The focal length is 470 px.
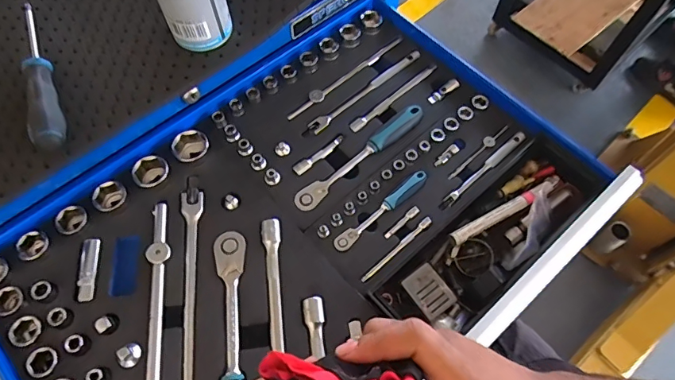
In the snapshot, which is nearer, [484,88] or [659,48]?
[484,88]

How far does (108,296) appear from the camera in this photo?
0.473 metres

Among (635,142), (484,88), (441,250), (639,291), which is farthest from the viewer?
(635,142)

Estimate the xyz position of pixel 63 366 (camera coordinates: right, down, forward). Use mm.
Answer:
(-254, 163, 434)

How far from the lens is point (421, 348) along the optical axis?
25.8cm

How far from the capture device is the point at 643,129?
1717 mm

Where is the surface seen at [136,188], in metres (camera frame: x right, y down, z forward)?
(-0.225, -0.002, 0.525)

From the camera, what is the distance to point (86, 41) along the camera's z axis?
0.527m

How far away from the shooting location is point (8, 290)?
0.468 metres

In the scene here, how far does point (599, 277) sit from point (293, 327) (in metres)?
1.276

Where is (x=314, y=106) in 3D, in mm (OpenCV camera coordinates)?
(-28, -103, 580)

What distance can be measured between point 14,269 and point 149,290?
142 millimetres

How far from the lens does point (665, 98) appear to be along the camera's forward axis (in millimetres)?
1695

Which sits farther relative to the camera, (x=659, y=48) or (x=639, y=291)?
(x=659, y=48)

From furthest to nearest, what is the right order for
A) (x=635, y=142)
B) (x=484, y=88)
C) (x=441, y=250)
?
(x=635, y=142)
(x=484, y=88)
(x=441, y=250)

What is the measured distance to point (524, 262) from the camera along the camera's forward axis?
487 millimetres

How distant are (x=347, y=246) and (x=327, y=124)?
0.516 feet

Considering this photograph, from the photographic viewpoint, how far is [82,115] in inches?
18.75

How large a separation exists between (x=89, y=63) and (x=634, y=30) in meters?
1.605

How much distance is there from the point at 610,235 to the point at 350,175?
42.71 inches

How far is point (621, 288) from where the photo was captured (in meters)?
1.398

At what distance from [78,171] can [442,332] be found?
44.0 cm

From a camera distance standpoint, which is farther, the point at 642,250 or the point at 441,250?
the point at 642,250
